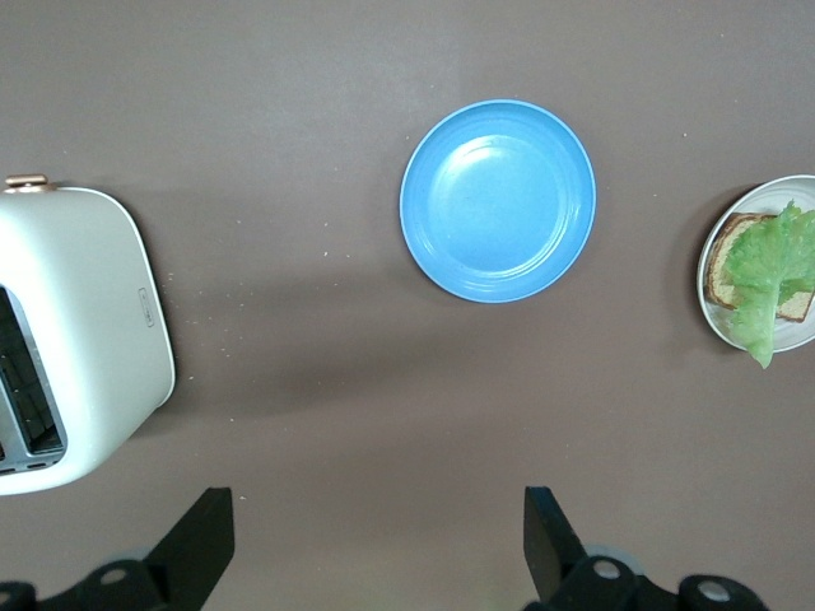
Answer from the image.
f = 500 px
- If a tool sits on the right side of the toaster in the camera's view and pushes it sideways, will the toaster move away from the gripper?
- yes
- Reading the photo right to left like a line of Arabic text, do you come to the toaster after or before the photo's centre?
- after
